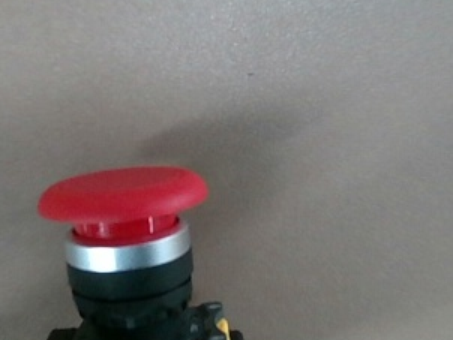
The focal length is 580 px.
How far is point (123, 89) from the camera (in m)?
0.163
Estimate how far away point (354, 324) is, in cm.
17.3
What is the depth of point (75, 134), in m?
0.165
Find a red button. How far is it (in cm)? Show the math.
Location: (131, 205)
Endpoints: (43, 215), (206, 196)
Apparent size = sqrt((206 - 43)^2 + (215 - 196)^2) = 164 px
True size ≈ 3.7 cm
Distance from the camera = focal length * true size / apparent size = 580 * 3.7 / 164 = 13.1 cm
